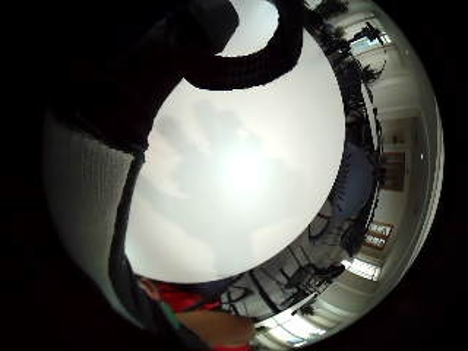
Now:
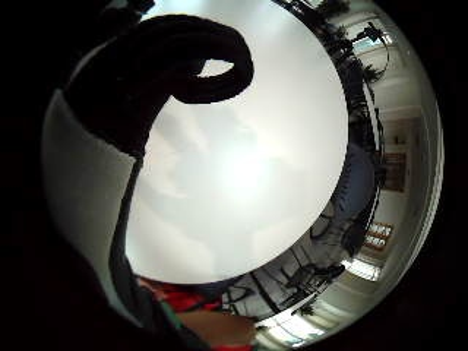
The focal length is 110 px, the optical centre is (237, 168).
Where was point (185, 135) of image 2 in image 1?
[184, 136]
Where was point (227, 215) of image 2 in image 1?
[226, 215]
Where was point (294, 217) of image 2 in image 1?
[292, 216]
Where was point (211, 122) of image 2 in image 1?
[210, 123]
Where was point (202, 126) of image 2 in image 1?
[201, 128]
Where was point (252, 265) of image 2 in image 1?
[251, 264]
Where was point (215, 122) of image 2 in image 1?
[214, 123]
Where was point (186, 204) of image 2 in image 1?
[186, 204]
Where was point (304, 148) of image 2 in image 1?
[302, 149]
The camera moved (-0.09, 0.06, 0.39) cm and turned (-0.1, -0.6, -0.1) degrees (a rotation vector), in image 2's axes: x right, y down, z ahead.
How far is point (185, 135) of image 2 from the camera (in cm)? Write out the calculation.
In image 1: (184, 136)
Lens distortion: too large to triangulate
Depth: about 13.3 cm
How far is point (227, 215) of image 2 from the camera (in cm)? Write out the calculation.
In image 1: (226, 215)
Lens distortion: small
Without the rotation = (226, 215) rotated by (0.1, 0.6, 0.1) degrees = (227, 215)
Disparity in x = 227 - 227 = 0 px, too small to triangulate
Depth: about 15.7 cm
